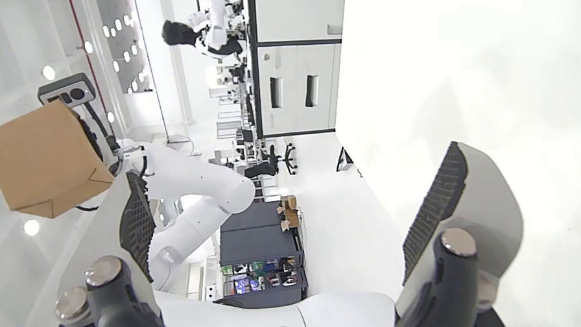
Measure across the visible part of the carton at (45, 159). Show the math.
Actual size ~ 10.4 cm
Edges: (25, 114), (68, 209)
Size in the image = sqrt((68 - 25)**2 + (209 - 114)**2) = 104 px
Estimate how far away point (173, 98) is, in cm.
692.2
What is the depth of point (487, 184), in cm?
8.4
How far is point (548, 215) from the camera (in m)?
0.291
